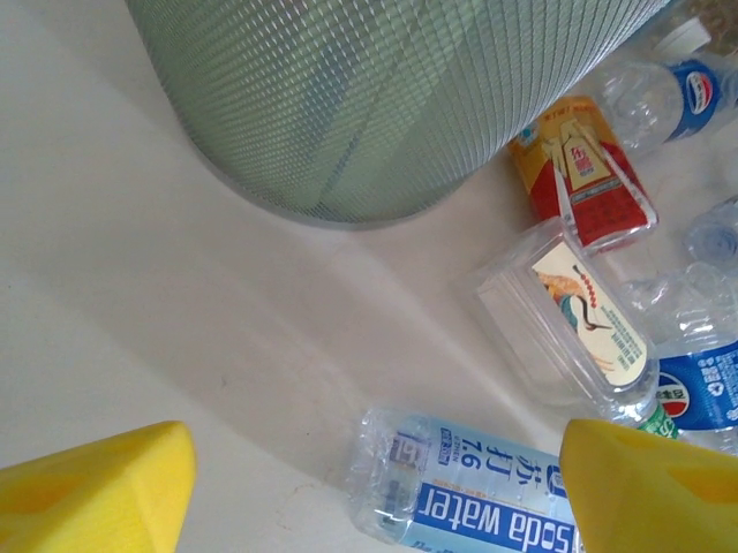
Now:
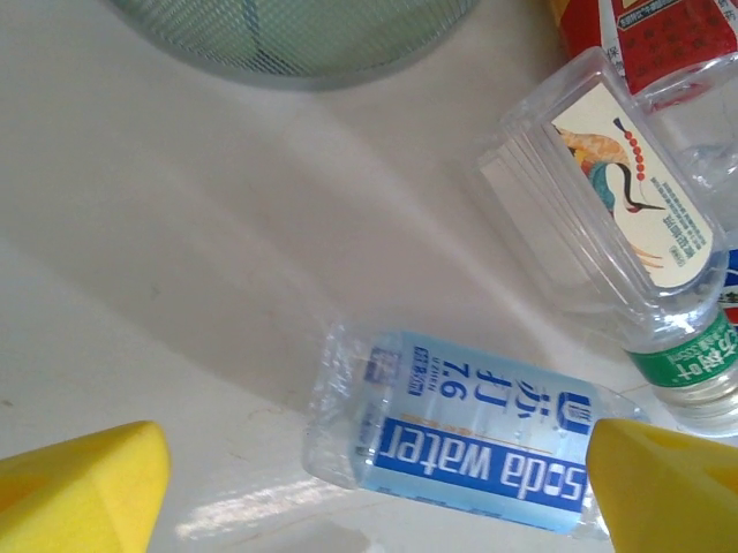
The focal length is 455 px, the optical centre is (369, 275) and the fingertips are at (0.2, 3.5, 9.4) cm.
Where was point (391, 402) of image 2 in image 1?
[426, 470]
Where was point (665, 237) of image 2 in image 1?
[614, 349]
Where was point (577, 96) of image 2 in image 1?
[547, 250]
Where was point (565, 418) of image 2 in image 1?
[553, 485]
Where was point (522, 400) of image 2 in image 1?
[521, 470]
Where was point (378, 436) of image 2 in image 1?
[417, 497]
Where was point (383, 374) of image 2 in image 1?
[418, 449]
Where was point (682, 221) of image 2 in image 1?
[624, 337]
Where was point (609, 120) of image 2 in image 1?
[569, 266]
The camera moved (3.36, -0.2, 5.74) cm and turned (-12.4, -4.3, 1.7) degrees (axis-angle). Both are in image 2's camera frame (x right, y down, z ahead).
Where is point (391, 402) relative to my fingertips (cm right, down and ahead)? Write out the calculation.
In image 1: (426, 470)
Lens distortion: small
Without the rotation = (426, 470) rotated by (12.4, 4.3, -1.7) degrees = (460, 361)
Disparity in x = 460 - 391 = 69 px
Pixels from centre = 460 - 369 = 91 px
Depth = (focal length * move right - pixels from centre * move ahead) / disparity = (455 * 3.36 - 91 * 5.74) / 69 = (1528.8 - 522.34) / 69 = 1006.46 / 69 = 14.6 cm
Right of the camera = (x - centre x) * depth / focal length = (391 - 369) * 14.6 / 455 = 0.7 cm
Down from the camera = (y - centre y) * depth / focal length = (402 - 275) * 14.6 / 455 = 4.1 cm
Offset = (right, down, depth) - fingertips = (0.7, 4.1, 14.6) - (0.2, 3.5, 9.4) = (0.5, 0.6, 5.2) cm
Is that point where the fingertips would close? no
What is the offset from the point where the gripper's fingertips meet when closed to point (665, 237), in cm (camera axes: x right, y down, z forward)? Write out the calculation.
In image 1: (614, 349)
Lens distortion: small
Without the rotation = (614, 349) rotated by (12.4, 4.3, -1.7) degrees = (658, 243)
Disparity in x = 658 - 665 = -7 px, too small to triangulate
Depth: about 16.1 cm
Right of the camera = (x - centre x) * depth / focal length = (665 - 369) * 16.1 / 455 = 10.5 cm
Down from the camera = (y - centre y) * depth / focal length = (237 - 275) * 16.1 / 455 = -1.3 cm
Offset = (right, down, depth) - fingertips = (10.5, -1.3, 16.1) - (0.2, 3.5, 9.4) = (10.3, -4.8, 6.7) cm
Is that point where the fingertips would close? no
